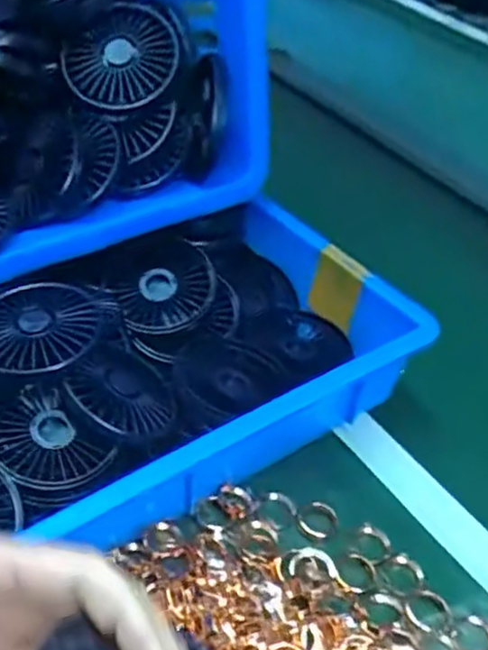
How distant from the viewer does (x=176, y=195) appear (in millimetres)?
543

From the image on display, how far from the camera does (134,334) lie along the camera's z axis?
1.678 feet

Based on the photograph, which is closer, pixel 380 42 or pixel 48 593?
pixel 48 593

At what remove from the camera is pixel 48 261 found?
0.492 meters

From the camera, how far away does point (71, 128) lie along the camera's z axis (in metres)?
0.517

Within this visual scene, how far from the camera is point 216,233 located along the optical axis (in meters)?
0.584

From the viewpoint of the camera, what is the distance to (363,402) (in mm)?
511

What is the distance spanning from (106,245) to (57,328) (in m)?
0.096

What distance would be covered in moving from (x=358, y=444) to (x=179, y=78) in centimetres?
31.4

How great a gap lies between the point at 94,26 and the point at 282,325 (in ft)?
0.895

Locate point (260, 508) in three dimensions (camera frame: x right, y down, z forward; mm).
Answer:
(12, 126, 453)

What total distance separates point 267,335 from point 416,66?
3.140 feet

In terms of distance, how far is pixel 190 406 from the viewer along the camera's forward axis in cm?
45.8

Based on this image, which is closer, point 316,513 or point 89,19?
point 316,513

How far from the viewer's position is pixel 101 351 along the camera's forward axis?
18.18 inches

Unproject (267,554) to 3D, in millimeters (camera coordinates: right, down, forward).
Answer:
(16, 150, 423)

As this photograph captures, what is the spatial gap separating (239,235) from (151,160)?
103 millimetres

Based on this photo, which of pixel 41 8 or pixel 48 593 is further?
pixel 41 8

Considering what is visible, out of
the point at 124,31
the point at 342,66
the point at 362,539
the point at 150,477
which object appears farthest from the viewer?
the point at 342,66

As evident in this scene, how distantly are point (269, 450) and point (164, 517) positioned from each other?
0.091 metres

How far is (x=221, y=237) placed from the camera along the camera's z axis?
587mm

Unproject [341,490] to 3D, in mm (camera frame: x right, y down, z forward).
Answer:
(72, 123, 489)

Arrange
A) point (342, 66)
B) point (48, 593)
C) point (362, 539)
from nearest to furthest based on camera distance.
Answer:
point (48, 593)
point (362, 539)
point (342, 66)
